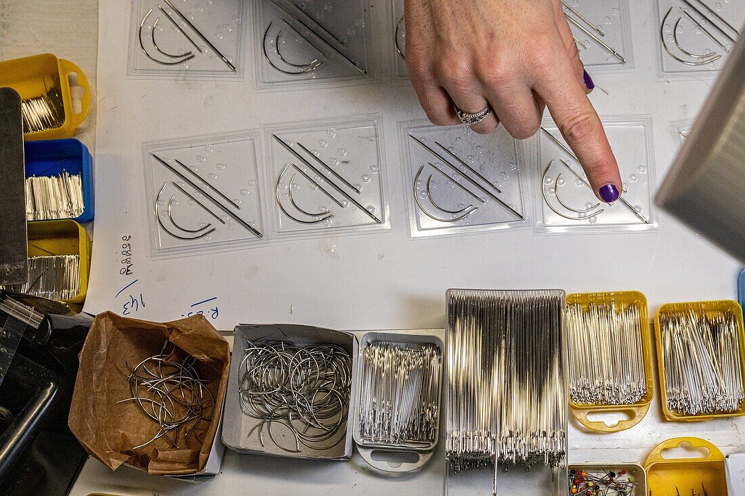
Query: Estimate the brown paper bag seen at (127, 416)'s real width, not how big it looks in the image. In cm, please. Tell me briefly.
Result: Looks like 8.0 centimeters.
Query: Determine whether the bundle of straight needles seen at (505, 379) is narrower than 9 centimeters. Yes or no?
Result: yes
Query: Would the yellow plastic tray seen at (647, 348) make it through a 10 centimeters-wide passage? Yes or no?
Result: yes
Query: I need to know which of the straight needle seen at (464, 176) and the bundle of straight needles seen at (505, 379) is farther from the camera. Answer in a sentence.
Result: The straight needle is deeper.
